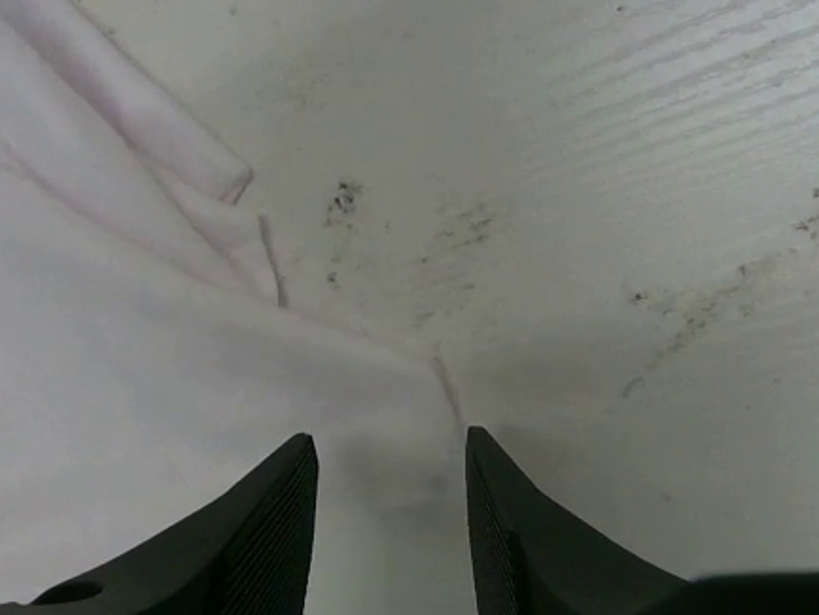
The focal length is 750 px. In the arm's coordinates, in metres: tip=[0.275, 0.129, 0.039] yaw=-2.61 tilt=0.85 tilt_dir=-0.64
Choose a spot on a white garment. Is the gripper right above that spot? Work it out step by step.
White garment: pixel (55, 354)
Spot straight below the gripper: (431, 425)
Error right in the image ≈ -0.112 m
Error up in the image ≈ 0.013 m
Image right, in the arm's axes = (cos(yaw), sin(yaw)) = (cos(-2.61), sin(-2.61)) = (-0.862, -0.507)
Image up, in the arm's axes = (-sin(yaw), cos(yaw)) = (0.507, -0.862)
Move = error right × image right + error up × image up = -0.112 × (-0.862, -0.507) + 0.013 × (0.507, -0.862) = (0.103, 0.046) m
Goal = tip + move = (0.275, 0.129) + (0.103, 0.046) = (0.378, 0.175) m
Length of the move = √(0.103² + 0.046²) = 0.113 m
Lined up (within 0.02 m)? 0.113 ≥ 0.02, so no
